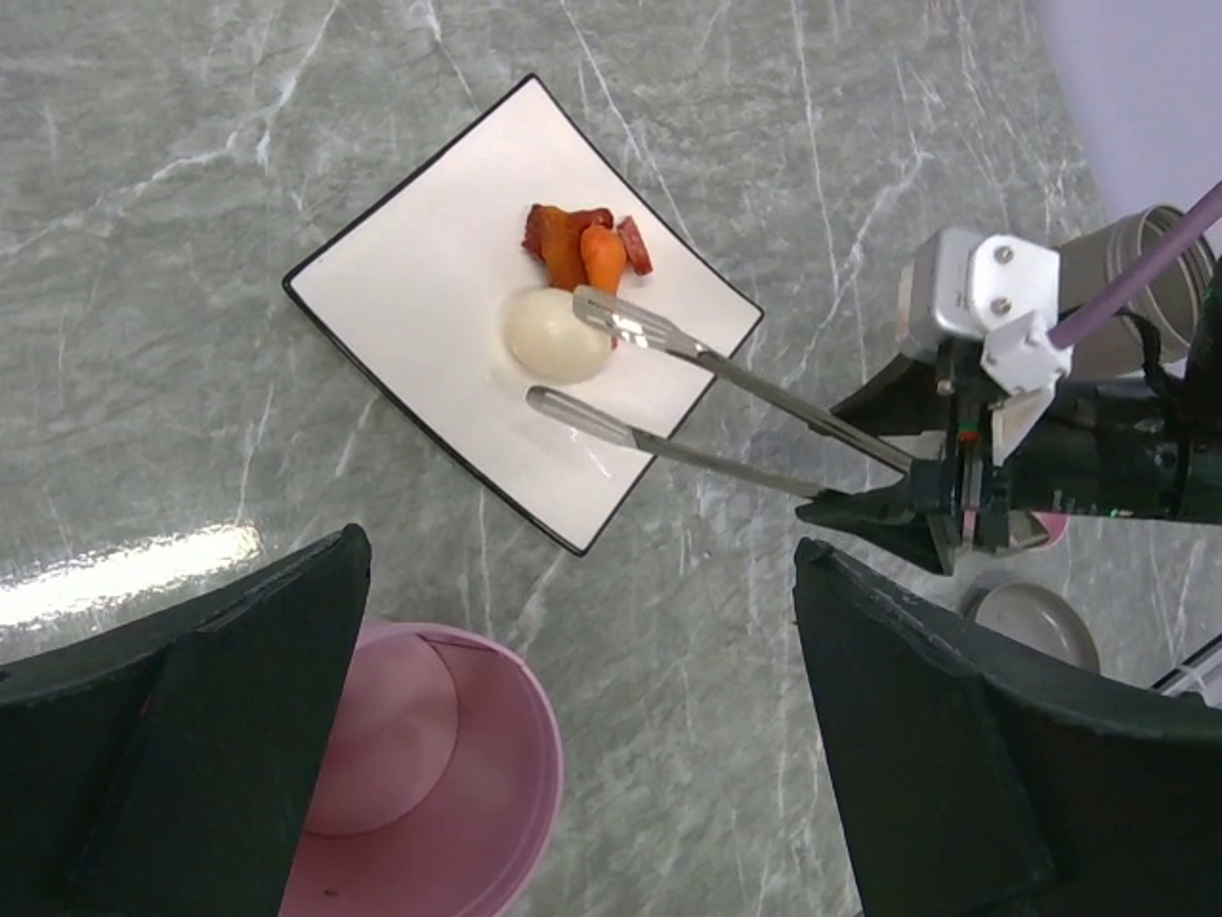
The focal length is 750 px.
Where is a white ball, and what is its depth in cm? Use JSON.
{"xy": [558, 348], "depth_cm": 42.1}
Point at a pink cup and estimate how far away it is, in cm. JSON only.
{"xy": [434, 807], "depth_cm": 35.7}
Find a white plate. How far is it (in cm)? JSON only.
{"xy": [413, 285], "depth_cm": 41.5}
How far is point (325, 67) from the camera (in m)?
0.430
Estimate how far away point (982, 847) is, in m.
0.074
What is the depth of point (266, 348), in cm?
39.0
